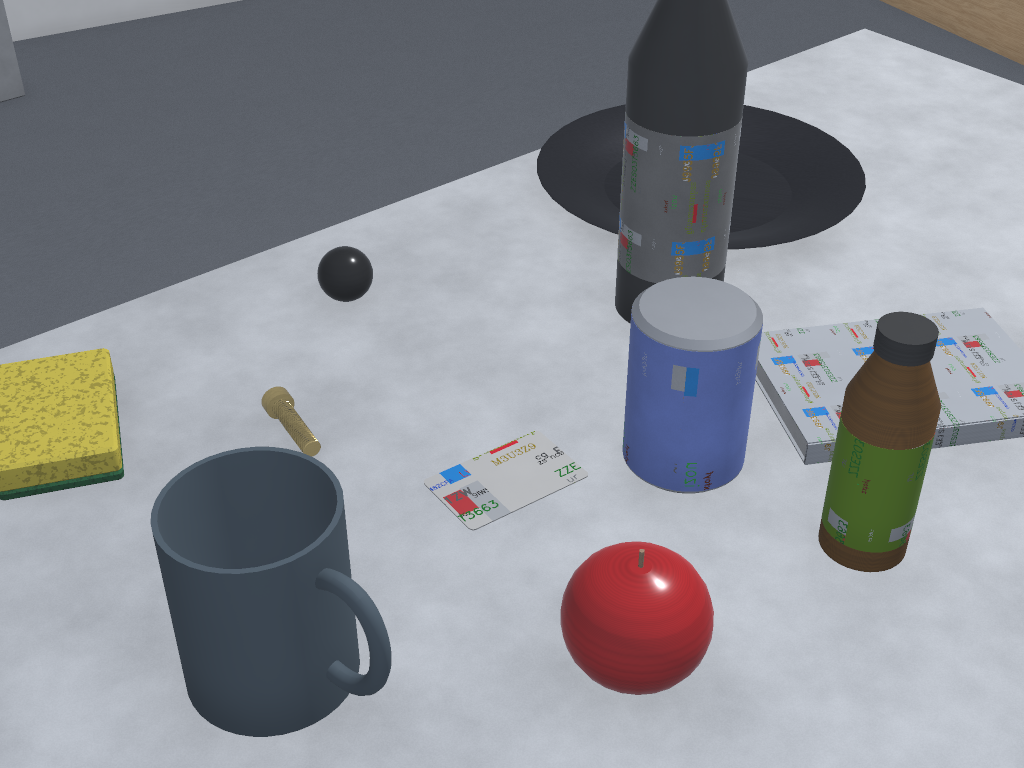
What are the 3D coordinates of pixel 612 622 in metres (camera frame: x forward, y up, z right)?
(0.613, -0.112, 0.047)

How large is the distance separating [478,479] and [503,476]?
0.050 feet

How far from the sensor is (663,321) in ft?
2.378

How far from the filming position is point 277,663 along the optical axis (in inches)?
23.75

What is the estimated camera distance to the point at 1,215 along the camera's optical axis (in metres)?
2.651

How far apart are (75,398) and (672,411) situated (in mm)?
368

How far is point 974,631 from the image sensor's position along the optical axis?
2.251 feet

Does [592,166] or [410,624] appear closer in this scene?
[410,624]

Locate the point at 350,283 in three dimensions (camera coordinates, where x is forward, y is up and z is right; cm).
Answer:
(92.0, 7.1, -11.4)

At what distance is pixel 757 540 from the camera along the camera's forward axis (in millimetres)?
742

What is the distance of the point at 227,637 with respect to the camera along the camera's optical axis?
1.938 ft

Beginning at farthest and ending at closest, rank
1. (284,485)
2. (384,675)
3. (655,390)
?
(655,390) > (284,485) > (384,675)

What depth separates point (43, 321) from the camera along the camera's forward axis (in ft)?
7.665

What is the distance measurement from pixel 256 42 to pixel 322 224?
39.46 inches

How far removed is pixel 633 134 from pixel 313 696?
41.7 cm

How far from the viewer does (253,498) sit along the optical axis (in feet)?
2.139

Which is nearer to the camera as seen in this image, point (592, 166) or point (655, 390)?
point (655, 390)
